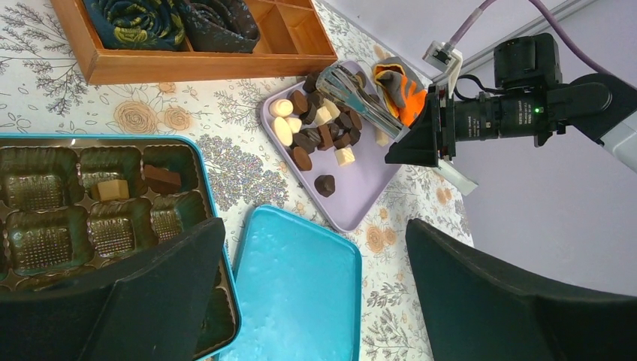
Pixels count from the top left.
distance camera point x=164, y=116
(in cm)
33.8 cm
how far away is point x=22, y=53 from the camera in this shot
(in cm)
27.0 cm
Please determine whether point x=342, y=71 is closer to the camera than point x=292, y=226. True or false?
false
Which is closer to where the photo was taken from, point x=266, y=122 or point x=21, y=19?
point x=21, y=19
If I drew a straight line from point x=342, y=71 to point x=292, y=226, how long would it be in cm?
24.2 cm
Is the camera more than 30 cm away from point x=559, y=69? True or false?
true
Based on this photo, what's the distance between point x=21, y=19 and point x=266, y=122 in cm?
24.2 cm
